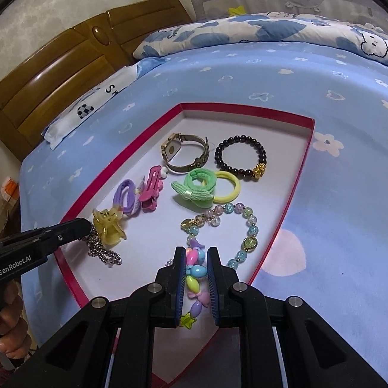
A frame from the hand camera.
Measured in 3D, the distance from point 313,282 to point 251,53 is 65.6 centimeters.
Along the camera's viewing axis, point 313,282 is 10.0 centimeters out.
Measured point to point, point 251,269 and point 119,82 are 88.5 centimeters apart.
Point 173,80 has a depth from the camera of 48.2 centimeters.
